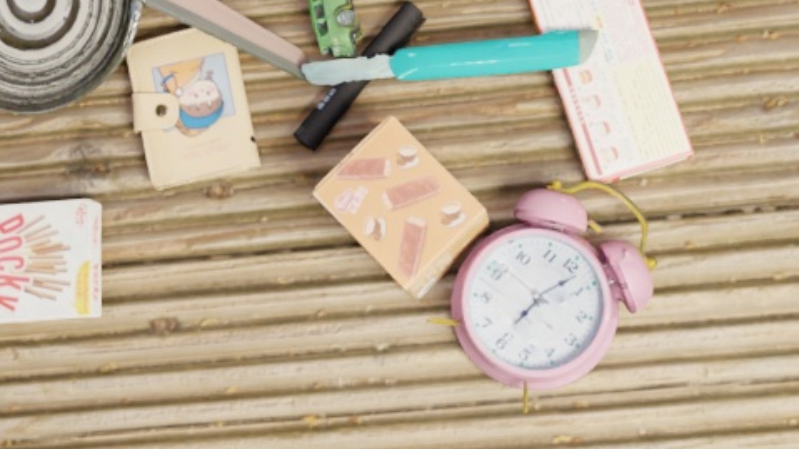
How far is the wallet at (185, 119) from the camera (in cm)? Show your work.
Endpoints: (173, 32), (203, 182)
Physical span ~ 11.3 cm
Span in pixels = sqrt((203 - 173)**2 + (182 - 32)**2) = 153 px
Focal length ~ 1530 px
Depth = focal length * physical span / span in pixels = 1530 * 11.3 / 153 = 113.0 cm
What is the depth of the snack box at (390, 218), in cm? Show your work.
Endpoints: (348, 152), (454, 262)
Physical span ~ 10.6 cm
Span in pixels = sqrt((454 - 348)**2 + (262 - 152)**2) = 153 px
Depth = focal length * physical span / span in pixels = 1530 * 10.6 / 153 = 106.0 cm
